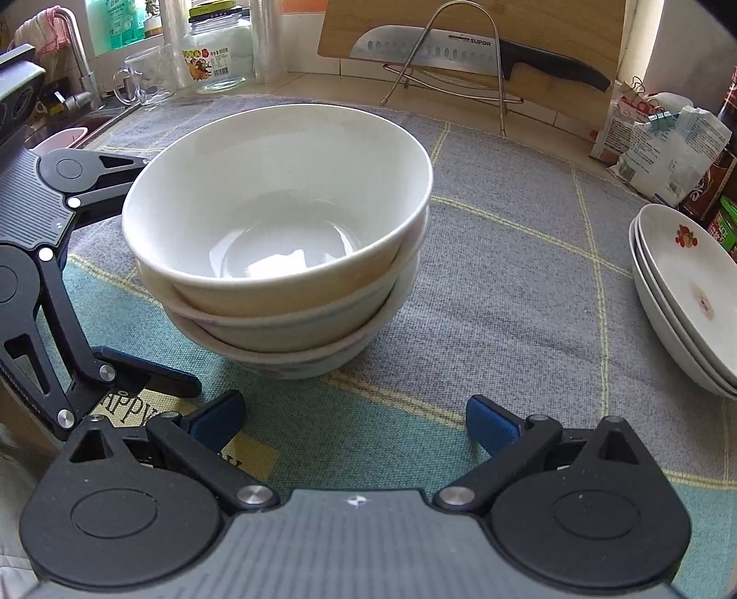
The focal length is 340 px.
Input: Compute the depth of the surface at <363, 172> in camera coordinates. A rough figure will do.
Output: Roughly 0.14 m.
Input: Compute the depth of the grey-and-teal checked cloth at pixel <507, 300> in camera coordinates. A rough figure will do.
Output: Roughly 0.19 m.
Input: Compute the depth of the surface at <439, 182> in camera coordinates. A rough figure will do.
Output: Roughly 0.25 m.
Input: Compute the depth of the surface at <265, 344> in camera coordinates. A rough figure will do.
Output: Roughly 0.10 m.
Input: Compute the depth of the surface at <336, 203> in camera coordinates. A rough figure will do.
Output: Roughly 0.15 m.
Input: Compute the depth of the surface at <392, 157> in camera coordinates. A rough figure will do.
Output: Roughly 0.13 m.
